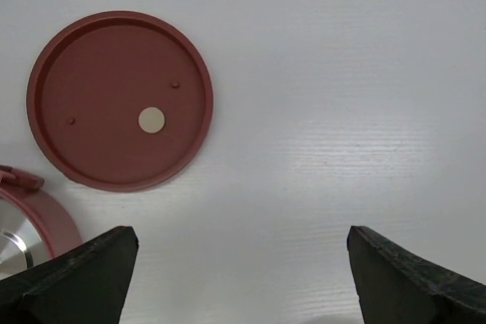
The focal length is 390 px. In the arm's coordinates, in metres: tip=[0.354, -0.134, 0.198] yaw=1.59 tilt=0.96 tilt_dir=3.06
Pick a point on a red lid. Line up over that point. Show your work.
Red lid: at (120, 94)
Spot straight below the gripper: (218, 222)
Gap right in the image: about -0.080 m
Gap up in the image: about 0.104 m
Image right, in the arm's axes = (cos(yaw), sin(yaw)) = (cos(1.59), sin(1.59)) = (-0.019, 1.000)
Image up, in the arm's axes = (-sin(yaw), cos(yaw)) = (-1.000, -0.019)
Move = gap right * image right + gap up * image up = -0.080 * (-0.019, 1.000) + 0.104 * (-1.000, -0.019) = (-0.102, -0.082) m
Target = tip + move = (0.354, -0.134) + (-0.102, -0.082) = (0.252, -0.216) m
Distance to move = sqrt((-0.102)^2 + (-0.082)^2) = 0.131 m
Lined up to begin with (within 0.02 m)? 0.131 >= 0.02, so no
